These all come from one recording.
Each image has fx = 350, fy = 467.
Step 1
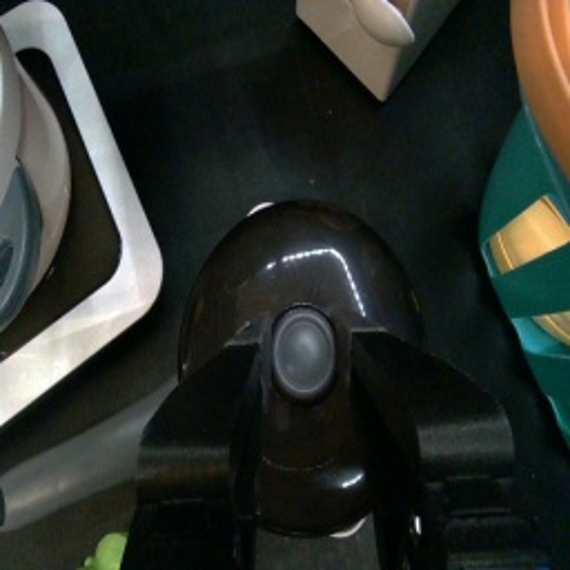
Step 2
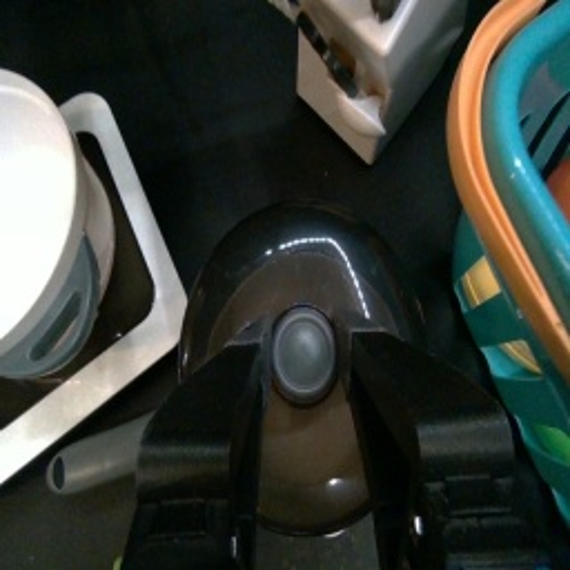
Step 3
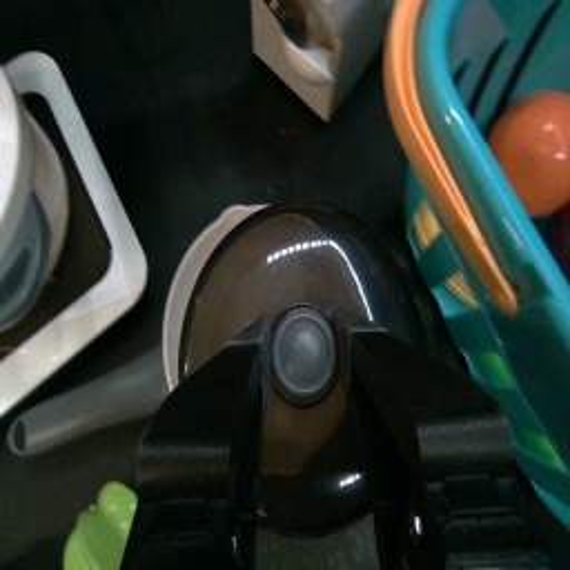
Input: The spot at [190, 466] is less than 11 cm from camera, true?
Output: yes
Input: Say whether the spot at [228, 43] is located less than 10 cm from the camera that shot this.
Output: no
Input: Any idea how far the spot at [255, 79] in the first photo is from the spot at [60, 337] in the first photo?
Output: roughly 16.6 cm
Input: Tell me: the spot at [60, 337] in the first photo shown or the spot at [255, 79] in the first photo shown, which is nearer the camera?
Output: the spot at [60, 337] in the first photo shown
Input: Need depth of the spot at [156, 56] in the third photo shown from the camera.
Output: roughly 29.3 cm
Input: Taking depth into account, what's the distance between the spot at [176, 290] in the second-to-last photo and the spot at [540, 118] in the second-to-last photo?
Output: roughly 23.4 cm
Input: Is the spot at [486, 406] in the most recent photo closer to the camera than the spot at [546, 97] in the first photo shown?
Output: yes
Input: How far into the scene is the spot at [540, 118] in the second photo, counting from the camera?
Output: roughly 20.0 cm
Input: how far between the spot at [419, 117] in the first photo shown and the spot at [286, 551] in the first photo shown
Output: roughly 21.4 cm
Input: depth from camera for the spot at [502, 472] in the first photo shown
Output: roughly 7.1 cm
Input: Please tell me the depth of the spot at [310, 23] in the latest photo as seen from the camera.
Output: roughly 22.1 cm
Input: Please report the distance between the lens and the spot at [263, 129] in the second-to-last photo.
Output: roughly 28.8 cm
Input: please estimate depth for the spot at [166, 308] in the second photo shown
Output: roughly 23.0 cm
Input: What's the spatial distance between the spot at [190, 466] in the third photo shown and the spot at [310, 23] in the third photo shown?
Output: roughly 21.8 cm
